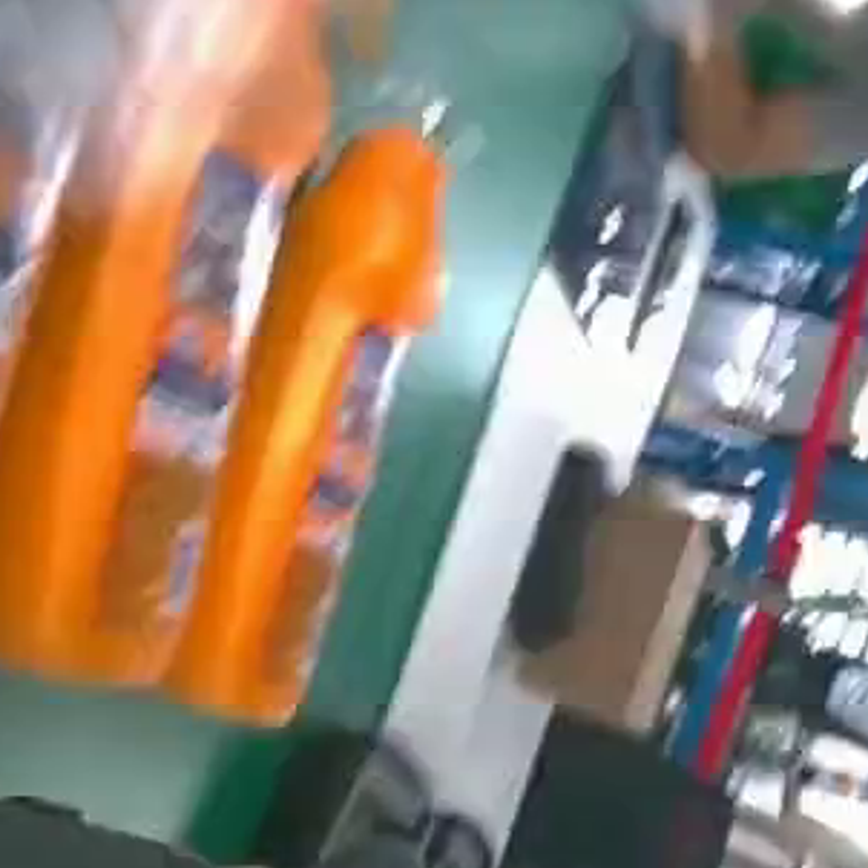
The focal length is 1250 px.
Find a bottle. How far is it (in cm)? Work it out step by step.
Pixel: (354, 283)
Edges: (231, 713), (400, 131)
Size in pixels = sqrt((400 - 231)**2 + (713 - 131)**2) = 606 px
Real size ~ 26.6 cm
Depth = focal length * real size / size in pixels = 1250 * 26.6 / 606 = 54.9 cm
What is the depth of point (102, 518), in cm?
39.3
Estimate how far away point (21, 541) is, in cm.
38.3
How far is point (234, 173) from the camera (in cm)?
40.8
